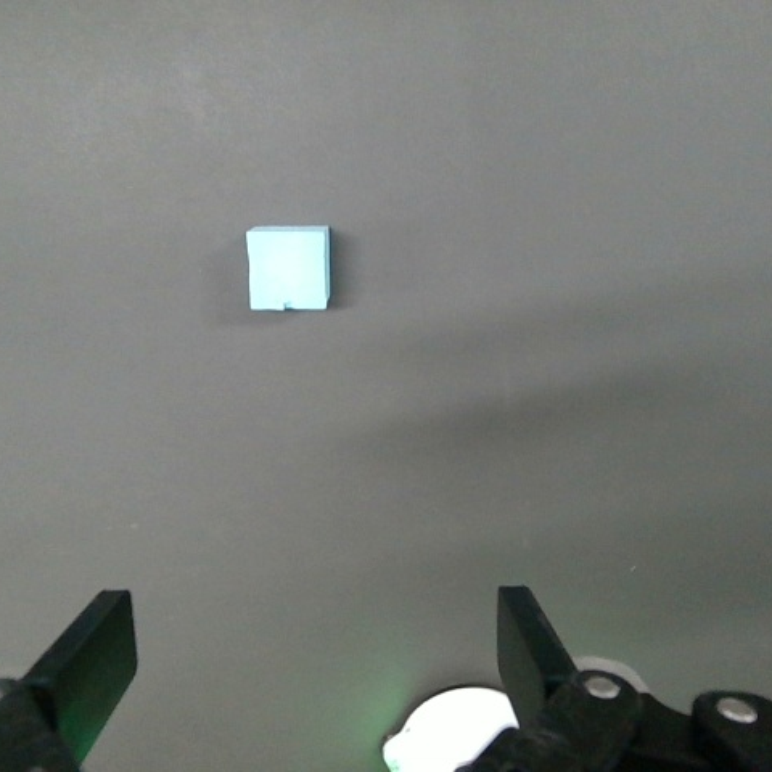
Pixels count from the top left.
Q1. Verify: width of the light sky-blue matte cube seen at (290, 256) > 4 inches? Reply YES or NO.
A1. NO

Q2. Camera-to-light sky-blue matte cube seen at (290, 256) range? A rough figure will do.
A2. 19 inches

